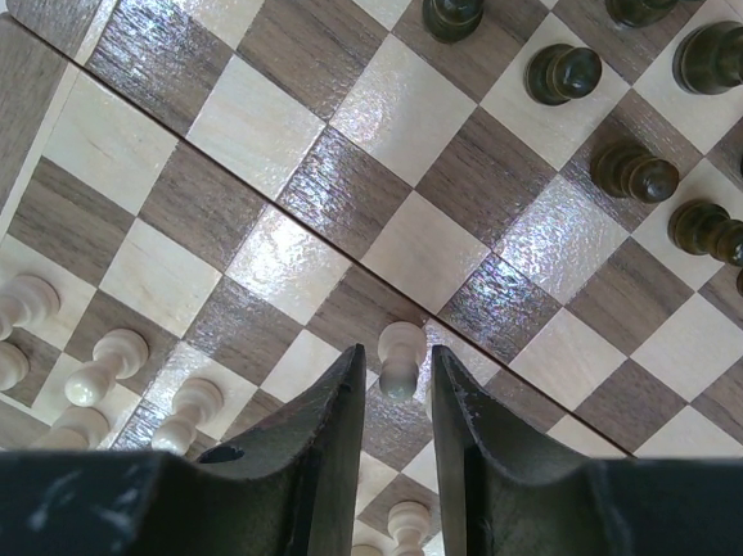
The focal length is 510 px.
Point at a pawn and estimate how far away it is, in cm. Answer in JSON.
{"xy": [121, 353], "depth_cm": 16.0}
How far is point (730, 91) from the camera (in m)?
0.14
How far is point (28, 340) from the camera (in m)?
0.17
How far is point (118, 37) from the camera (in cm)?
13.4
